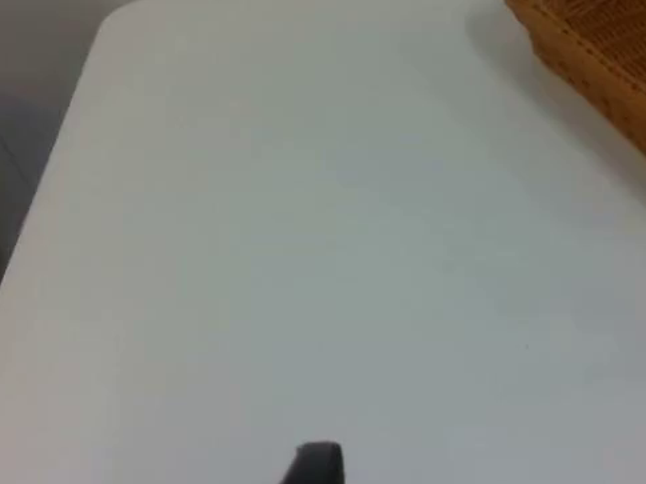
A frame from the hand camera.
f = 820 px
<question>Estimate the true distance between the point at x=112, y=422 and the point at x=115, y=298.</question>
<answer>9.5 cm</answer>
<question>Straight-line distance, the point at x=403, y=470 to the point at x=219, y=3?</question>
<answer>51.0 cm</answer>
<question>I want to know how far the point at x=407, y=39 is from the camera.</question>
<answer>69.4 cm</answer>
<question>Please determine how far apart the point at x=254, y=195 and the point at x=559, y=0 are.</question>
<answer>29.4 cm</answer>
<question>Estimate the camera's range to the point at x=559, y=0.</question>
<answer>65.5 cm</answer>
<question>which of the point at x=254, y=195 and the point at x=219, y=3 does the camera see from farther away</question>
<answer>the point at x=219, y=3</answer>
